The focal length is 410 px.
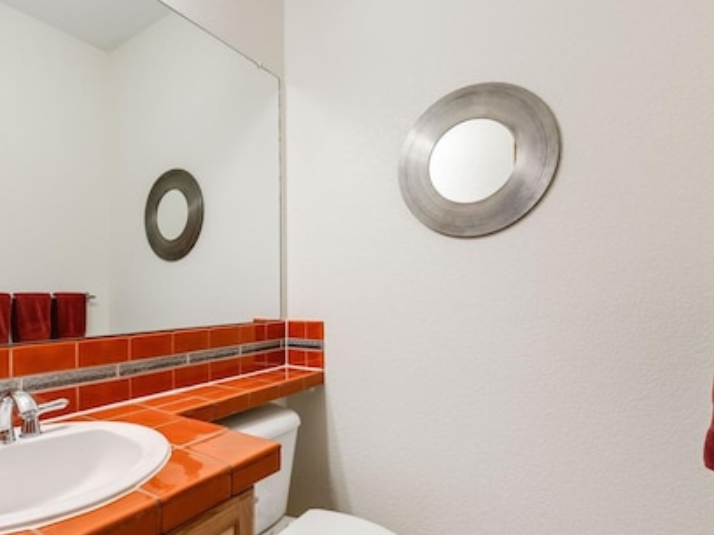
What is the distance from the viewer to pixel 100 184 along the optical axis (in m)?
1.04

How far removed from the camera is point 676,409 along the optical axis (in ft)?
3.73

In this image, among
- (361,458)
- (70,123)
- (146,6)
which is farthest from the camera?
(361,458)

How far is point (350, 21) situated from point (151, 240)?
1.06m

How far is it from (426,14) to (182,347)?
1.33m

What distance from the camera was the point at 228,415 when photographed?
1.12m

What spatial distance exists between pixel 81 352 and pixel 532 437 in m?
1.26

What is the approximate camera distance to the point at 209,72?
4.66ft

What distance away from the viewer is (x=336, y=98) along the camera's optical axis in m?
1.56

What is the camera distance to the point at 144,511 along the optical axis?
1.68 ft

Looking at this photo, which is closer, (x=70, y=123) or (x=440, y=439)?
(x=70, y=123)

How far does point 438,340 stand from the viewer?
1369 millimetres

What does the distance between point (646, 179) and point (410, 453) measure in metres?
1.02

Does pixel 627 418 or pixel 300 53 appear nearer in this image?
pixel 627 418

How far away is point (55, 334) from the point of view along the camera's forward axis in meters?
0.89

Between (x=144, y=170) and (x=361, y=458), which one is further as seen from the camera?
(x=361, y=458)

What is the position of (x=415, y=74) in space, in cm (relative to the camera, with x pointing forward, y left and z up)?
(144, -17, 63)

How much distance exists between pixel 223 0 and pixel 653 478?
1.92 m

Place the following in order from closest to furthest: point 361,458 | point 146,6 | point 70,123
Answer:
point 70,123, point 146,6, point 361,458

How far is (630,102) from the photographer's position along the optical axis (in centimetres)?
121

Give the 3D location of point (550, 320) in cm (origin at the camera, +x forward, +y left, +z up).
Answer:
(126, -52, -16)

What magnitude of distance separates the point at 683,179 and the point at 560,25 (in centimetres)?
52

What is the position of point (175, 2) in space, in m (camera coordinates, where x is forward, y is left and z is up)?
(1.26, 0.58, 0.83)
